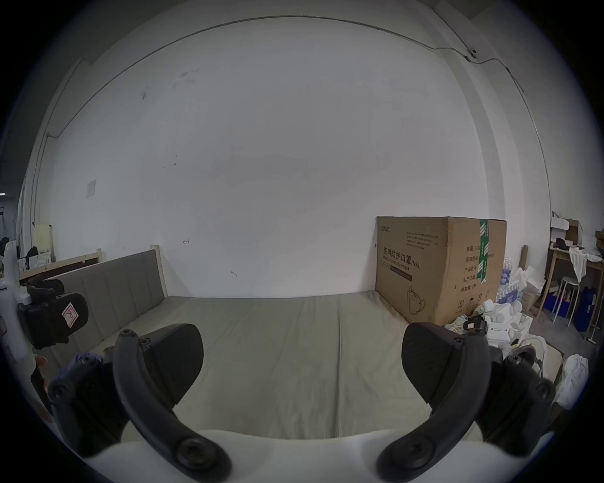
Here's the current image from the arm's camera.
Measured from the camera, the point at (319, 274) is 1091 mm away.
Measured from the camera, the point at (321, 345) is 612 mm away.
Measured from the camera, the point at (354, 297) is 1025 mm away.
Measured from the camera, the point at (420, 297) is 633 mm away.
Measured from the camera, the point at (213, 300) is 1029 mm away.
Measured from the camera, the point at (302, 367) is 501 mm away.
